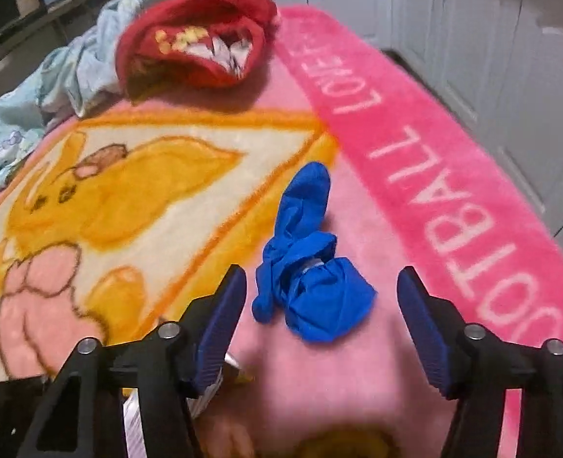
The distance between the lens and point (265, 253) is 0.161 m.
Looking through the camera, point (177, 125) is about 0.289 m away.
The z-distance from the camera to point (344, 432) is 0.121 m.
Relative to point (425, 96), point (116, 26) is further back by 0.084 m.
By my estimate, point (334, 244) is 0.157 m from the camera.
The distance from the camera to point (443, 142) is 0.215 m.
